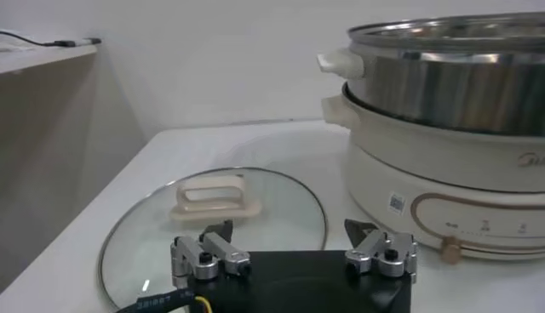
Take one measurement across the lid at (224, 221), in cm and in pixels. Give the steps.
Actual size ≈ 29.7 cm
Edges: (99, 258), (314, 195)
Apparent size = √((314 - 99)² + (258 - 195)²) = 224 px
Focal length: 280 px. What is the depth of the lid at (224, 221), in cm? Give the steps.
Depth = focal length × actual size / apparent size = 280 × 29.7 / 224 = 37.1 cm
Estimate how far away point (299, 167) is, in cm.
50.4
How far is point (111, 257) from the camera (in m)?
0.347
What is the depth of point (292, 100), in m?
0.676
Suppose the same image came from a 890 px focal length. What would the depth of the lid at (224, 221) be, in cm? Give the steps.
Depth = focal length × actual size / apparent size = 890 × 29.7 / 224 = 118.0 cm
